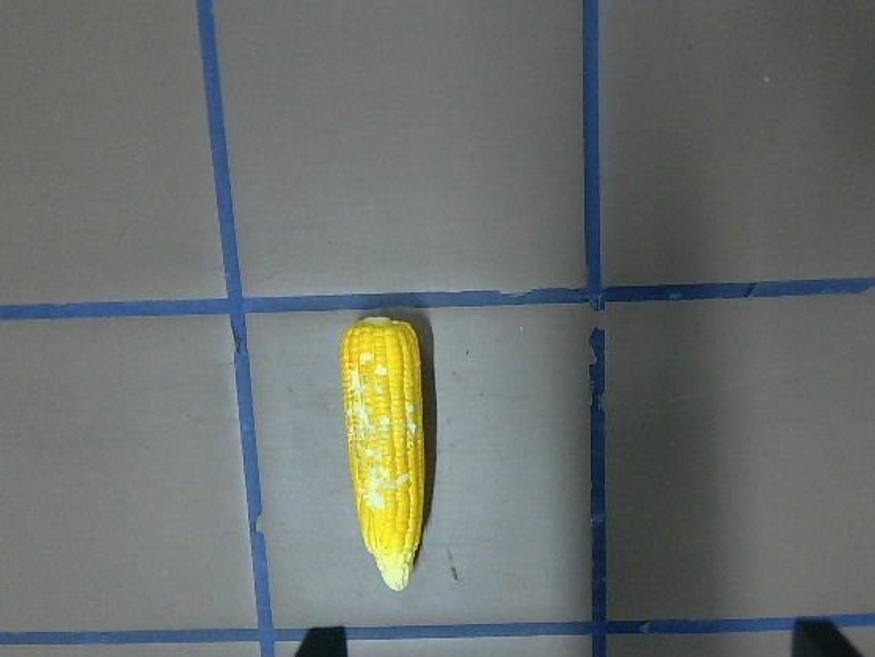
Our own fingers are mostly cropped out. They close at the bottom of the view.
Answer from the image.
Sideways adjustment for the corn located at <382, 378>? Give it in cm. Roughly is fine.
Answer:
Just about 9 cm to the left.
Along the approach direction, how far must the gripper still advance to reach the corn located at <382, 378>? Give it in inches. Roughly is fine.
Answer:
I'd say 11 in.
